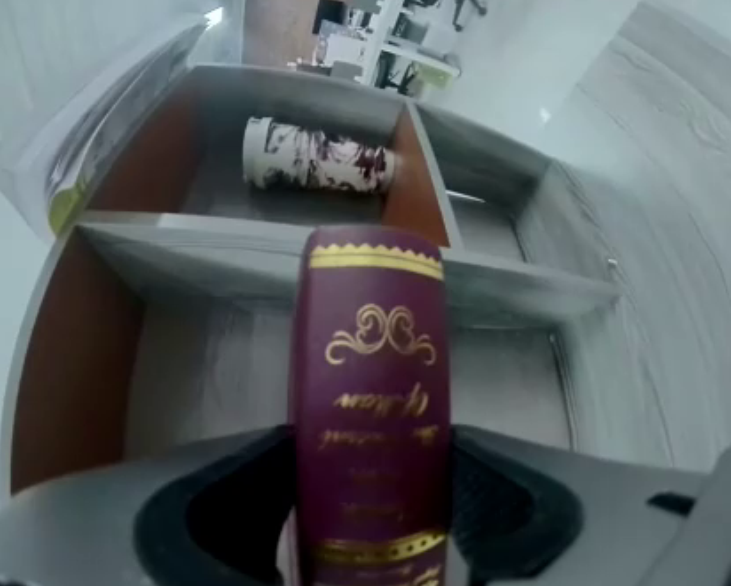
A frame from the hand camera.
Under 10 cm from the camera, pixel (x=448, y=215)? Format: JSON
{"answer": false}
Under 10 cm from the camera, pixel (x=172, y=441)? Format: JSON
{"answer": false}
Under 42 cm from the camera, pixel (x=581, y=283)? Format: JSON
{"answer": true}
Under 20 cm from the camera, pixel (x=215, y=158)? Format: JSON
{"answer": false}
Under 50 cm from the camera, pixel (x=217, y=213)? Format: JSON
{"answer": true}
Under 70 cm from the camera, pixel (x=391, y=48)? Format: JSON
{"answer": false}
